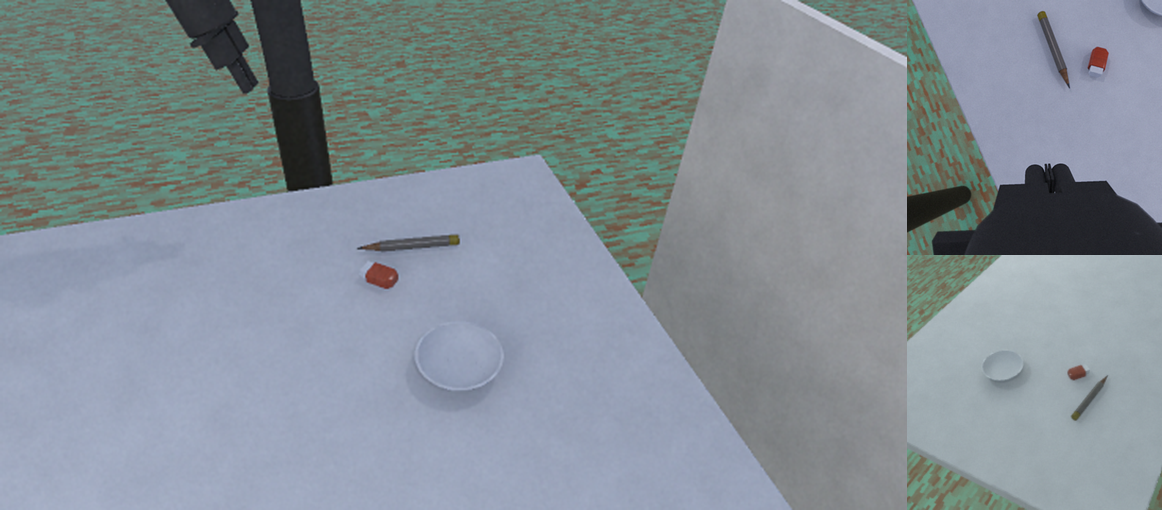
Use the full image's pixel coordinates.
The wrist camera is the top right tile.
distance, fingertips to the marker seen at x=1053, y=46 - 25.9 cm
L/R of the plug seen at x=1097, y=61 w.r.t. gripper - Right
